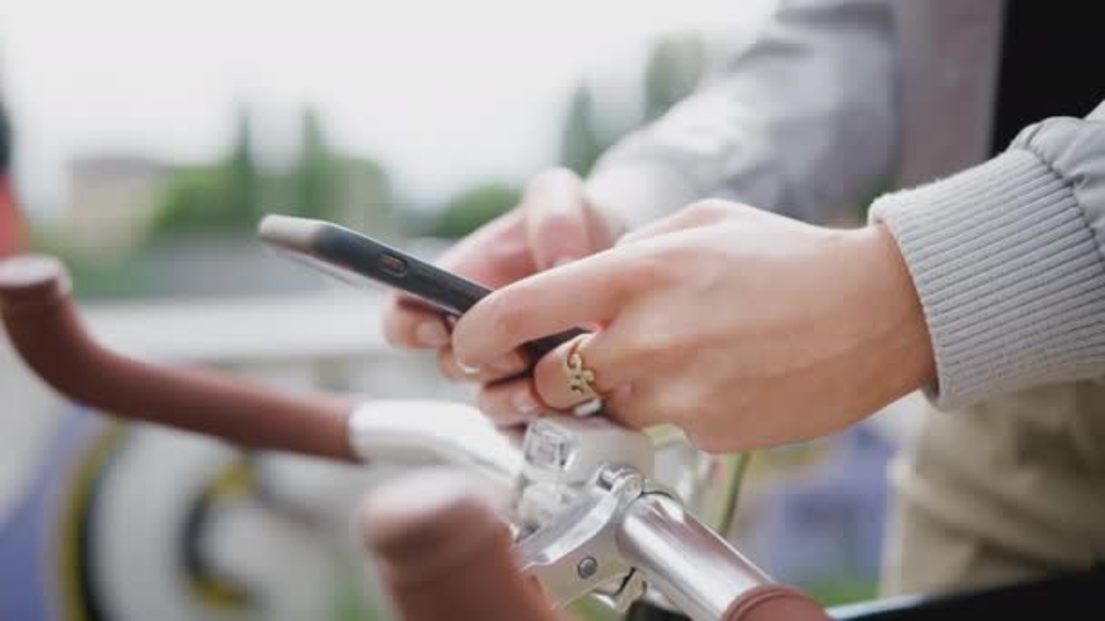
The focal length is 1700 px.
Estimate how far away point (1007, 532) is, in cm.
79.0
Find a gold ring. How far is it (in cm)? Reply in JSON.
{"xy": [578, 371], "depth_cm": 58.0}
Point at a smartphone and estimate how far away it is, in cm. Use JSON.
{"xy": [382, 269], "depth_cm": 55.2}
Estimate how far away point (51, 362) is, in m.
0.676
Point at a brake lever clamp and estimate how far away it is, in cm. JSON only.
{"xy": [586, 542], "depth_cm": 54.7}
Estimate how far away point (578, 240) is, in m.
0.676
